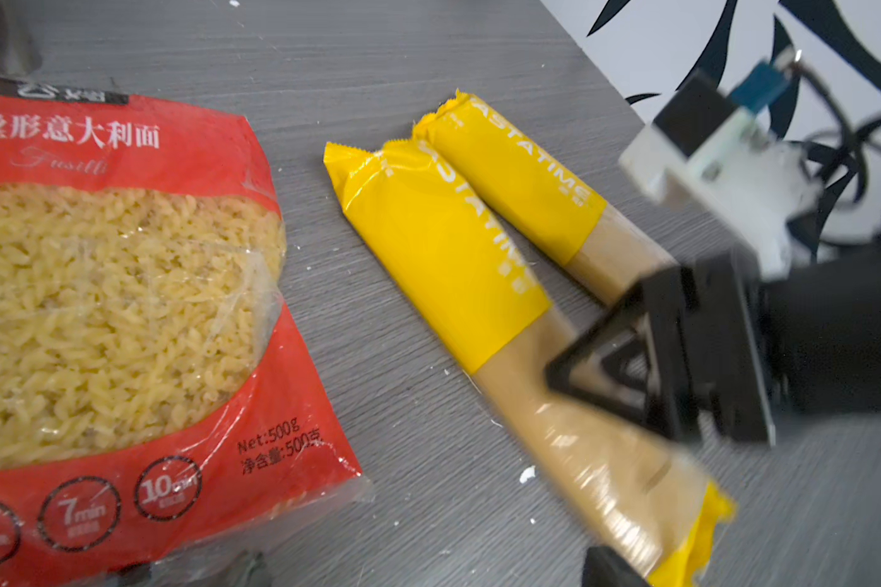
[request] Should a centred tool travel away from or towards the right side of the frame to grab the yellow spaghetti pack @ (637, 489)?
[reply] Towards.
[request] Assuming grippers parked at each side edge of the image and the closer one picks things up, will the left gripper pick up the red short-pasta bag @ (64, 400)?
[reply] Yes.
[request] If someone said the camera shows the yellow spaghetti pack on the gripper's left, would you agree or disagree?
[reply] Disagree.
